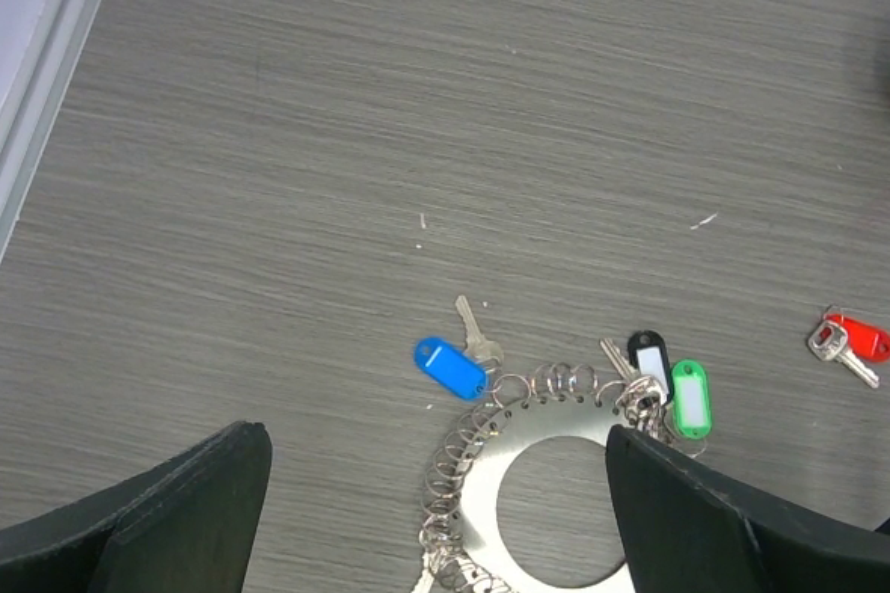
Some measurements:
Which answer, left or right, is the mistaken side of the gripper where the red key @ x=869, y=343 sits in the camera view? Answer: Left.
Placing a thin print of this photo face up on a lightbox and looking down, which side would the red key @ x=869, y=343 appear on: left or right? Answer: Right.
